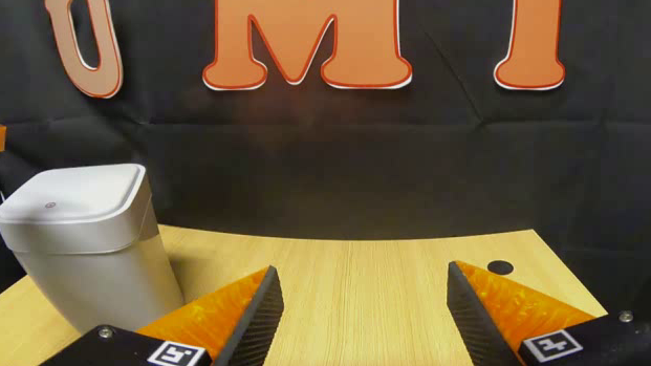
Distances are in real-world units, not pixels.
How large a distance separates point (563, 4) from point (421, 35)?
12.17 inches

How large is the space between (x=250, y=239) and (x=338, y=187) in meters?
0.280

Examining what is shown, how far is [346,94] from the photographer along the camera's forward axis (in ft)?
1.884

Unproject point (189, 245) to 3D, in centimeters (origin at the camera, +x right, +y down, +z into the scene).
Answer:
(-32.9, 18.4, 77.1)

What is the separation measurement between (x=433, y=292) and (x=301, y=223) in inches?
12.59

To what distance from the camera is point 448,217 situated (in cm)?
71.1

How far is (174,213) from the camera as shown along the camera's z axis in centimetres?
73.9

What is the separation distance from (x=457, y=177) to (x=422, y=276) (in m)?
0.237

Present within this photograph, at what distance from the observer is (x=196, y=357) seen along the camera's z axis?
7.9cm

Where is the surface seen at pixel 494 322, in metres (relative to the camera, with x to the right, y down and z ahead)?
(0.054, 0.056, 0.095)

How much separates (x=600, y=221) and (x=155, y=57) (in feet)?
3.726

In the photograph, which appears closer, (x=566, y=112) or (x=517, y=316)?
(x=517, y=316)

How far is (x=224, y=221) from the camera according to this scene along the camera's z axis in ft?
2.420

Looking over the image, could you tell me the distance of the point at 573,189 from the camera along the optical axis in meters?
0.650

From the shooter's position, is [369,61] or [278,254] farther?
[278,254]

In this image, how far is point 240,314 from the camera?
11.7 centimetres

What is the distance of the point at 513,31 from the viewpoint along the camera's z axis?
484 mm

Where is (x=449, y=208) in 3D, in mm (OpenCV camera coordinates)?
(263, 68, 697)

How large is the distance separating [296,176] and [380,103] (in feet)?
0.757

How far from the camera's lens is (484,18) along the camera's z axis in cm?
47.9
